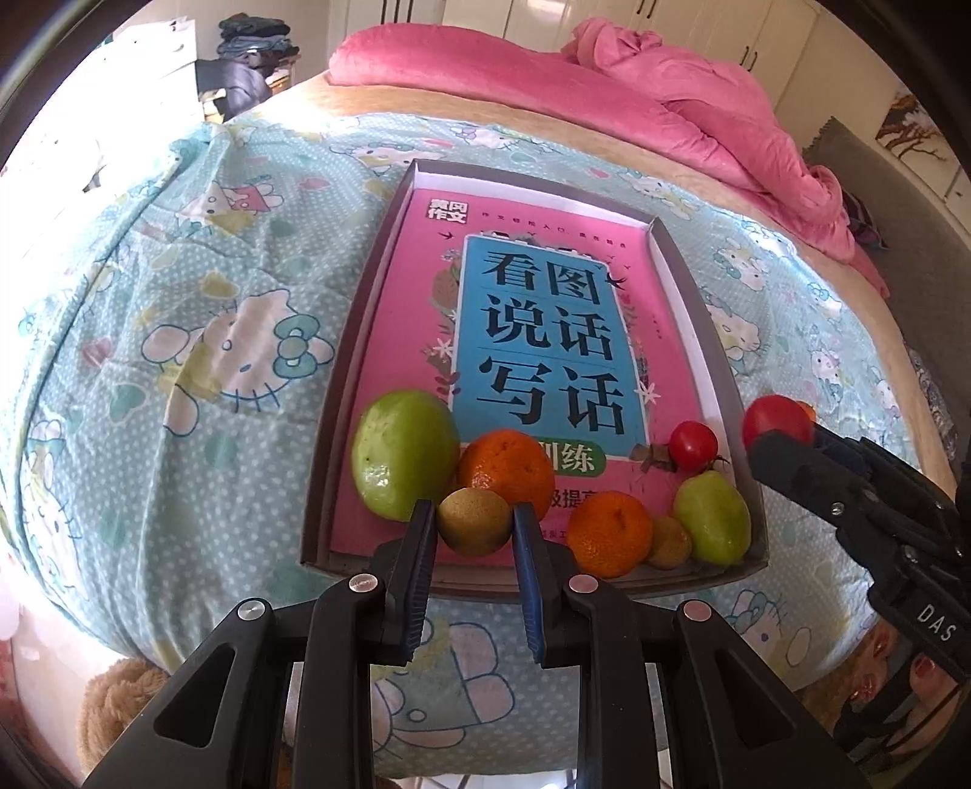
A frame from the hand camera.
1. Would the large green fruit seen at (405, 463) be narrow enough to fit between fingers spread 2 cm apart?
No.
2. Which side of the image would the large green fruit seen at (405, 463) move toward on its way to the green pear-shaped fruit seen at (713, 518), the left or the right?
right
3. in the image, relative to the green pear-shaped fruit seen at (713, 518), is the shallow grey tray seen at (340, 389) left or right?
left
4. Reply with right or left: which side of the pink book is the cherry tomato seen at (693, 445) on in the image?
right
5. which way does the small brownish-green fruit seen at (475, 521) need to move to get to the cherry tomato seen at (693, 445)? left or right?
right
6. Depth from the camera, the large green fruit seen at (405, 463) as reference: is the pink book farther or closer?
farther
7. From the camera's viewpoint, does the pink book sit closer or farther than the small brownish-green fruit seen at (475, 521)?
farther
8. with the small brownish-green fruit seen at (475, 521) as reference, is the pink book up or down in the image
up
